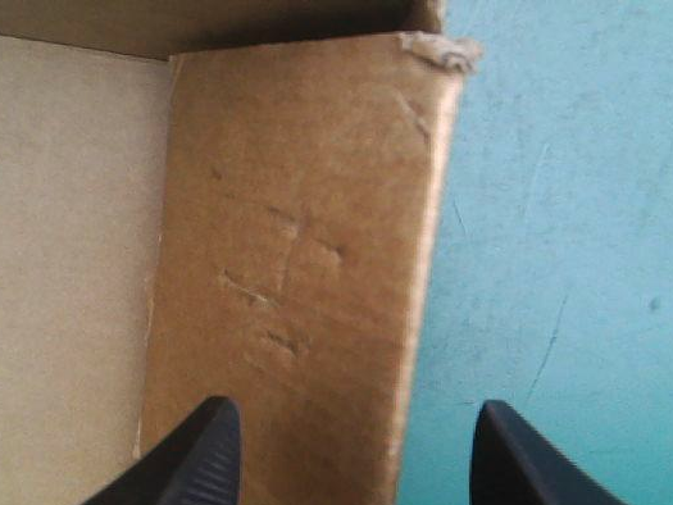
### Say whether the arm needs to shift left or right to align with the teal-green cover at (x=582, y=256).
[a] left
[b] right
b

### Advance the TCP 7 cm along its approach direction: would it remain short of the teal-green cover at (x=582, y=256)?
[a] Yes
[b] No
a

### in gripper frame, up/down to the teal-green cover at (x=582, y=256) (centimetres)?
0.4 cm up.

